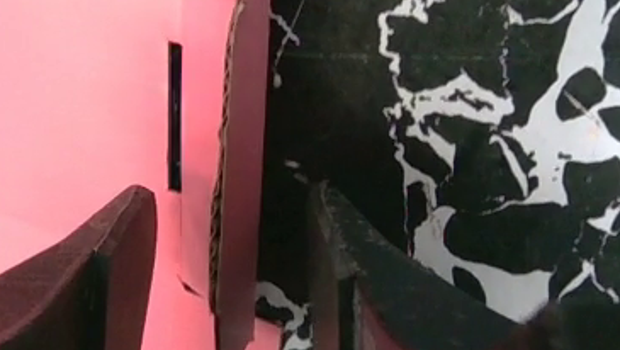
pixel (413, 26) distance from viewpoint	0.137 metres
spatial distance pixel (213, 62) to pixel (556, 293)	0.078 metres
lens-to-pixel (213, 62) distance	0.143 metres
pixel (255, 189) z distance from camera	0.149 metres
